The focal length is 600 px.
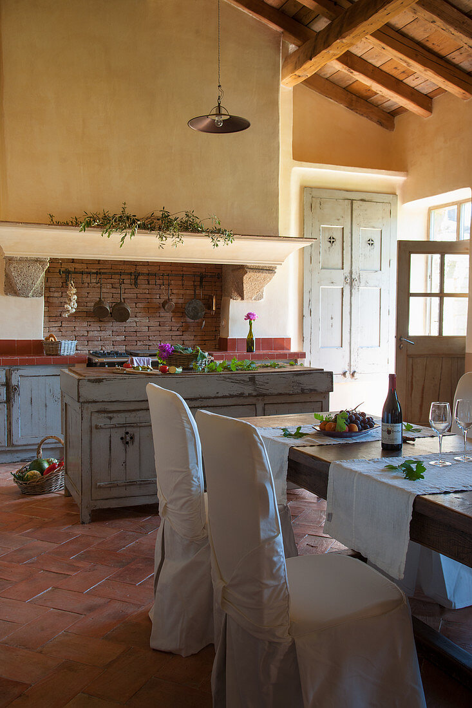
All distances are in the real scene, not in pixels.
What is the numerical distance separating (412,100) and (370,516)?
6001 millimetres

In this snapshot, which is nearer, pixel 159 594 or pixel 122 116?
pixel 159 594

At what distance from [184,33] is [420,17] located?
2.30 metres

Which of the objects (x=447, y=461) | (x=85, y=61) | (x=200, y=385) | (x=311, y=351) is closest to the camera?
(x=447, y=461)

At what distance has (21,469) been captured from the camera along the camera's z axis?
4523 mm

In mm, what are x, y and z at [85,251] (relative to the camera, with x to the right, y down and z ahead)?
(-1471, -997, 5832)

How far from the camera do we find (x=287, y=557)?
2508mm

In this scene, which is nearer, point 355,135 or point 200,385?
point 200,385

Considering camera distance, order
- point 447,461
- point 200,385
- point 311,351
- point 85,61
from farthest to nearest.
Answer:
point 311,351
point 85,61
point 200,385
point 447,461

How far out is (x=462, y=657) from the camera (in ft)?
6.96

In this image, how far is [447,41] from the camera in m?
5.67

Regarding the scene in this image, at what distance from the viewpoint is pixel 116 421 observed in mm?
3830

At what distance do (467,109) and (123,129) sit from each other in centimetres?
352

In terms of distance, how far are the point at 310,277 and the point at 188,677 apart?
5.39 m

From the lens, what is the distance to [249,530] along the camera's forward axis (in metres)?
1.66

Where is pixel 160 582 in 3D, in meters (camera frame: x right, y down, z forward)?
(-0.30, 0.92, 2.40)

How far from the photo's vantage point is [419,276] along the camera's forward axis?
22.2 feet

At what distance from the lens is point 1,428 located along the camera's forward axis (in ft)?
17.6

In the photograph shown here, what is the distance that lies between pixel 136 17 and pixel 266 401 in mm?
4181

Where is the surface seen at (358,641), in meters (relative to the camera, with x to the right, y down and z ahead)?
(0.35, 0.81, 1.69)

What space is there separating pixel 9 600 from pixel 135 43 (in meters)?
5.22

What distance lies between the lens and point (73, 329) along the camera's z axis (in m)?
6.40

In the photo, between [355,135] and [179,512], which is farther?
[355,135]
